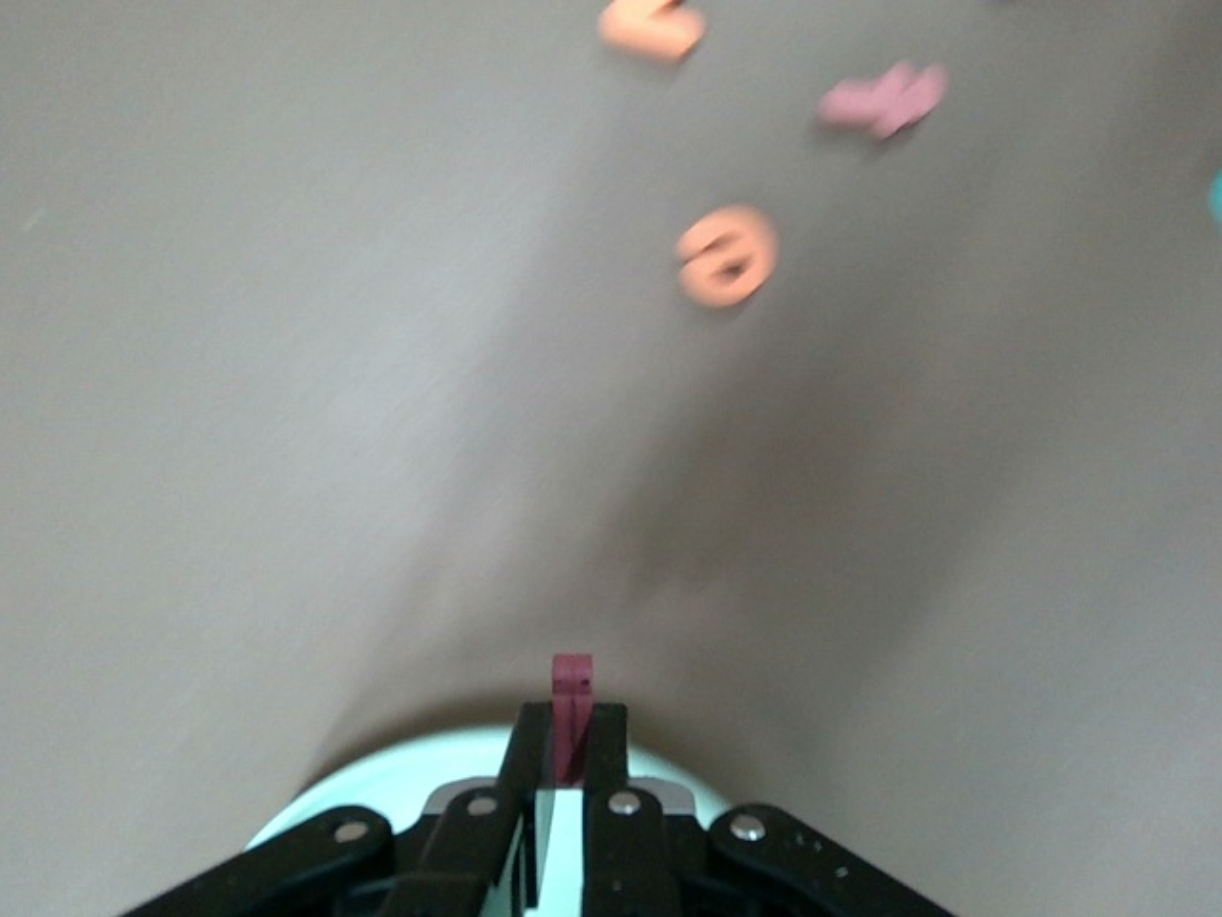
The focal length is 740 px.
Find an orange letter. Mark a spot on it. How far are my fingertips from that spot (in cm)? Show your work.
Where the fingertips would meet: pixel (570, 746), depth ≈ 16.4 cm
Orange letter: pixel (728, 249), depth ≈ 21.8 cm
Forward = object depth − fingertip depth = 21.8 − 16.4 = 5.4 cm
Right of the fingertips ≈ 4.3 cm
Down from the fingertips ≈ -12.7 cm
Total distance = √(forward² + right² + down²) = √(5.4² + 4.3² + (-12.7)²) = 14.5 cm
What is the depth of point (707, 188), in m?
0.220
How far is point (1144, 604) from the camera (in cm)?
25.1
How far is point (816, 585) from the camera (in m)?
0.243
